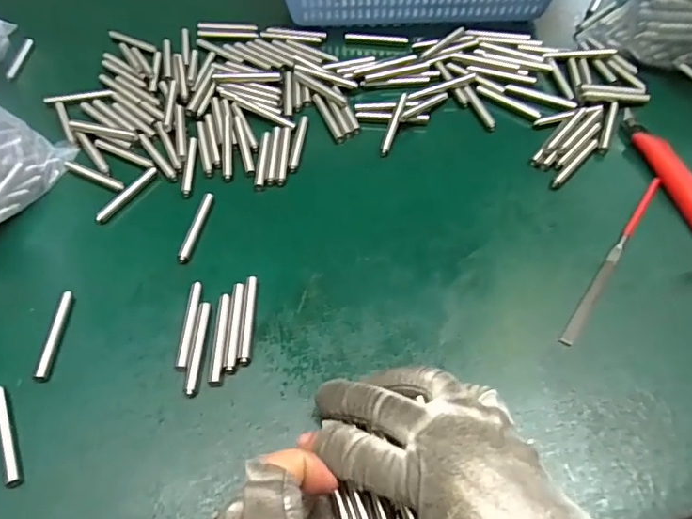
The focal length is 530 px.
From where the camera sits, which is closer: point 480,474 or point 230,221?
point 480,474

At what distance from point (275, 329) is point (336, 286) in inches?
1.90

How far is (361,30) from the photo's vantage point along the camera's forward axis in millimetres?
521

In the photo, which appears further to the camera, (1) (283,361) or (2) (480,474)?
(1) (283,361)

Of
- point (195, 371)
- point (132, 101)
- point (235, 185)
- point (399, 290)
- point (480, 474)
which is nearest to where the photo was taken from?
point (480, 474)

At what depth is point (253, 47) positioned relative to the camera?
1.599 ft

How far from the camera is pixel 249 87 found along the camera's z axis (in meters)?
0.45

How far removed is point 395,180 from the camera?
39.6 cm

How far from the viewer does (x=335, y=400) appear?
0.27 meters

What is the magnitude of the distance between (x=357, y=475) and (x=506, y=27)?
45.6 centimetres

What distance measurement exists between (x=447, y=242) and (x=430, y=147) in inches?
3.71

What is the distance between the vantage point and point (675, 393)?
29.5 cm

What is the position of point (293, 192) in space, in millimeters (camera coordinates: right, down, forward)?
(-39, -49, 387)

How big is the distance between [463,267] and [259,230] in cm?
13.9

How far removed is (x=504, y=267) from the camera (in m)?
0.34

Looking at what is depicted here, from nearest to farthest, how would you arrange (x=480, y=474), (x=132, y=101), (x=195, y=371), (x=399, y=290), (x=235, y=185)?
(x=480, y=474), (x=195, y=371), (x=399, y=290), (x=235, y=185), (x=132, y=101)

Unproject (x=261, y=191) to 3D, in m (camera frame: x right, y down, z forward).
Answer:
(-0.062, -0.050, 0.386)

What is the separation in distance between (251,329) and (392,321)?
0.09m

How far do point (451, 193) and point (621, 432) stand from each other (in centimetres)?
18.6

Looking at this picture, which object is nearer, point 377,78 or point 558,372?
point 558,372

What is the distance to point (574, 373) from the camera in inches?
11.99

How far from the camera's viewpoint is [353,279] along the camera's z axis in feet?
1.12

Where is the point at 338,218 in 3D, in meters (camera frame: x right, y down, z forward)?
(-0.005, -0.029, 0.372)
